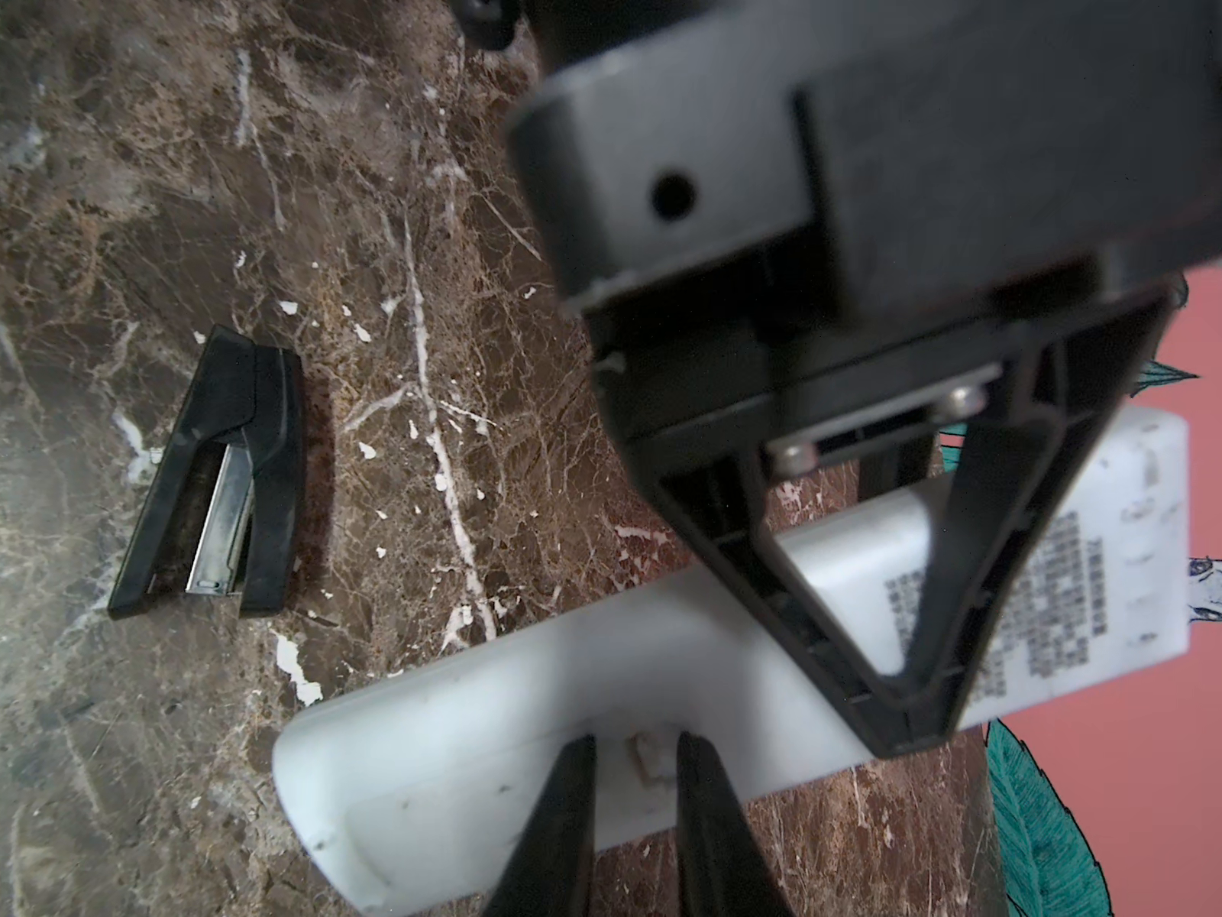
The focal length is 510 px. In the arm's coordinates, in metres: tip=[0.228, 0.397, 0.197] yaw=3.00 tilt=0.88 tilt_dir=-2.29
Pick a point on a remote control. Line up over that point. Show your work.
Remote control: pixel (462, 715)
Going straight down, the gripper lands at: (619, 765)
Error right in the picture ≈ -0.025 m
Error up in the picture ≈ 0.008 m
Picture right, in the arm's axes = (cos(yaw), sin(yaw)) = (cos(3.00), sin(3.00)) = (-0.990, 0.141)
Picture up, in the arm's axes = (-sin(yaw), cos(yaw)) = (-0.141, -0.990)
Move = error right · picture right + error up · picture up = -0.025 · (-0.990, 0.141) + 0.008 · (-0.141, -0.990) = (0.024, -0.011) m
Goal = tip + move = (0.228, 0.397) + (0.024, -0.011) = (0.252, 0.386) m
Distance to move = √(0.024² + (-0.011)²) = 0.026 m
Lined up before the move (within 0.02 m)? 0.026 ≥ 0.02, so no
